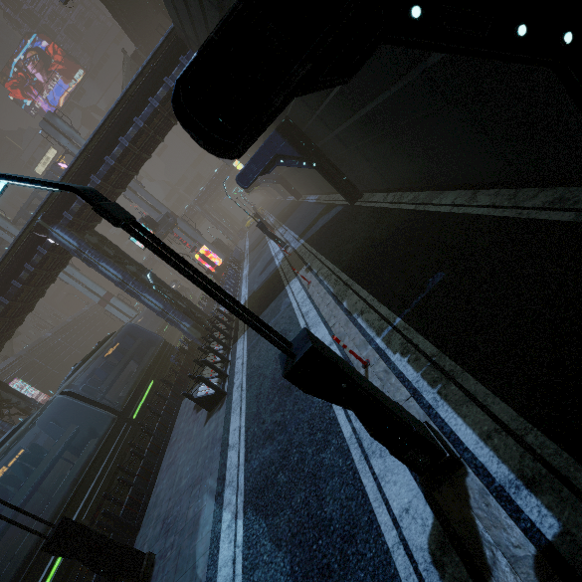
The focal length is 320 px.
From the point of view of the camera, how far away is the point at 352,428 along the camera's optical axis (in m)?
5.72

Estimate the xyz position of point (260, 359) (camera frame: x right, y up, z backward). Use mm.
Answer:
(-1115, -2453, -11439)

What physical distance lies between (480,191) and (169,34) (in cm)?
1724

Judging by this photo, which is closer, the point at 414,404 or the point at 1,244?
the point at 414,404

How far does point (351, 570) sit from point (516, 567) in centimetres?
200

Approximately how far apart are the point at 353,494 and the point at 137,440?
42.0 feet

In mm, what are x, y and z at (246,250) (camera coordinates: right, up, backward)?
(-5768, 5255, -40613)

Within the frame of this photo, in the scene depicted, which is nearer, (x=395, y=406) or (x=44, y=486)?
(x=395, y=406)

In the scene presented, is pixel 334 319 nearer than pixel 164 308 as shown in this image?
Yes

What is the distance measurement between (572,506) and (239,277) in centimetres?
2718

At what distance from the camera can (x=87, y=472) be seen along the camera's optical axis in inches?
454

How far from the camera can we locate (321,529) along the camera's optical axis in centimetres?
485

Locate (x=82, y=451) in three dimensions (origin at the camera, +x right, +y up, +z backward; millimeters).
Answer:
(-8633, -6603, -13082)

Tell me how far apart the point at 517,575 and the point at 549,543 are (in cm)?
40

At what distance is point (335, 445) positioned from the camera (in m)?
5.77

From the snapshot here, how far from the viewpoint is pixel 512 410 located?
3.88 metres

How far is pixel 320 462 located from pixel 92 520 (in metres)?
9.68

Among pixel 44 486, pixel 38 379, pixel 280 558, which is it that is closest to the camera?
pixel 280 558

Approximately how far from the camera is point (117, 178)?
18.3 meters

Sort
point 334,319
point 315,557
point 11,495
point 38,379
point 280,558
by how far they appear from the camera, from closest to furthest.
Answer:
point 315,557 < point 280,558 < point 334,319 < point 11,495 < point 38,379

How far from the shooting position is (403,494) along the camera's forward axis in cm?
424

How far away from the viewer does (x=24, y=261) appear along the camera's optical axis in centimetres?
1835

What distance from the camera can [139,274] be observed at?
2194 centimetres
